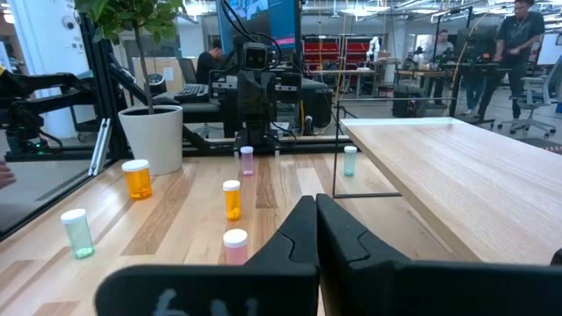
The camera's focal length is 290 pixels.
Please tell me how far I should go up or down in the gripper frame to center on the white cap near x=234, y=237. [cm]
down by 13.1 cm

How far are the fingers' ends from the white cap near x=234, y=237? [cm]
22.0 cm

